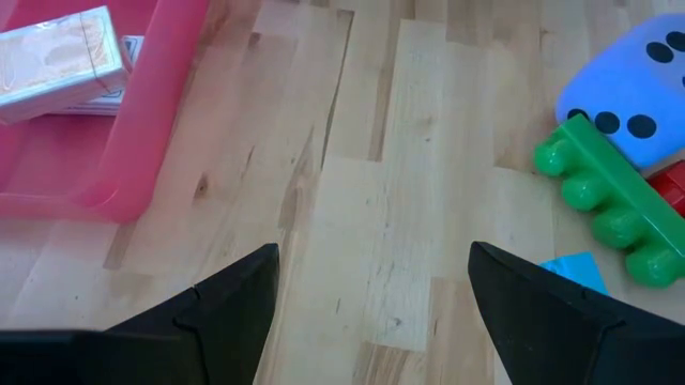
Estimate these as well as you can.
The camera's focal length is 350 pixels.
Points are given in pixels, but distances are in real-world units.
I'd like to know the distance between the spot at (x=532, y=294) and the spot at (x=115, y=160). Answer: 214 millimeters
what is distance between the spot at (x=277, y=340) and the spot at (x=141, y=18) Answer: 304 millimeters
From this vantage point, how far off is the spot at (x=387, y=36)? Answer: 315 millimeters
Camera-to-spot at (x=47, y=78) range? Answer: 235 millimeters
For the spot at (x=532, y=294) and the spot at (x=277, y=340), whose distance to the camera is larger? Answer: The spot at (x=277, y=340)
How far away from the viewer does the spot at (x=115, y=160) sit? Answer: 196 millimeters
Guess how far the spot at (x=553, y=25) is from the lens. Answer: 329 millimeters
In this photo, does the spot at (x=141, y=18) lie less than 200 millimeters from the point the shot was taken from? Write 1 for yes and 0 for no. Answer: 0
